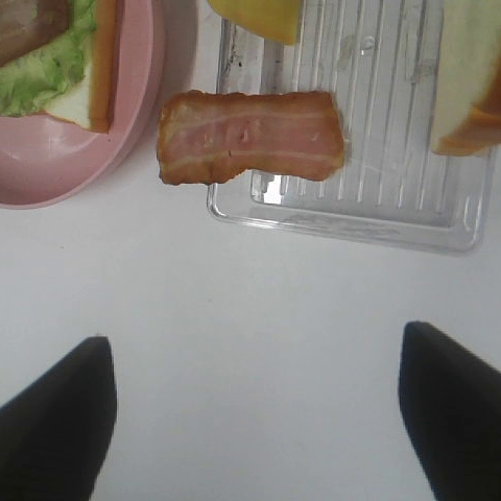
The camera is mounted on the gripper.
<question>How much does the wrist need to advance for the fingertips to be even with the spare bacon near column 249, row 137?
1) 32.6 centimeters
2) 18.6 centimeters</question>
<answer>2</answer>
<question>Is my end effector aligned on the spare bacon near column 249, row 137 inside 3 centimeters?
1) Yes
2) No</question>
<answer>1</answer>
